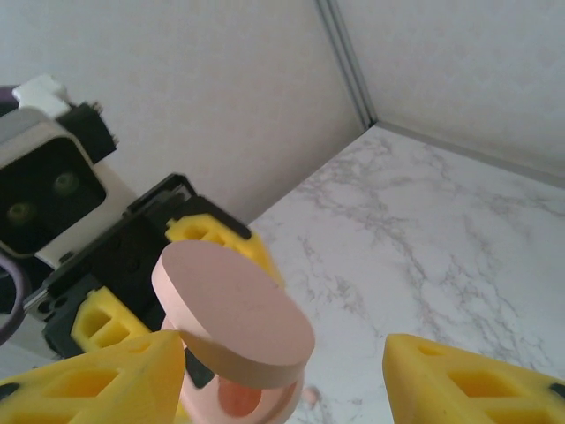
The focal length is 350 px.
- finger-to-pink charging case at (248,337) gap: 1.0 centimetres
